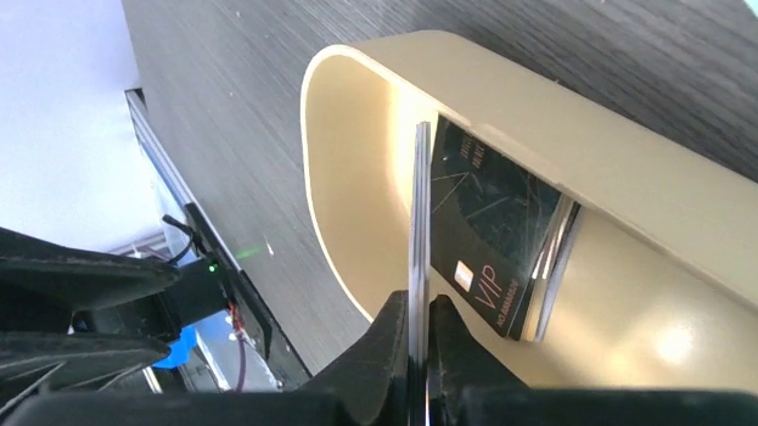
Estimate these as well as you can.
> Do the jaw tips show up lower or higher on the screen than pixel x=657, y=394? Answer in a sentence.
The jaw tips are higher in the frame.
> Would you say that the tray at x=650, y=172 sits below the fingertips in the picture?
No.
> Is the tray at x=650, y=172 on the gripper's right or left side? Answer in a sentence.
Relative to my fingers, the tray at x=650, y=172 is on my right.
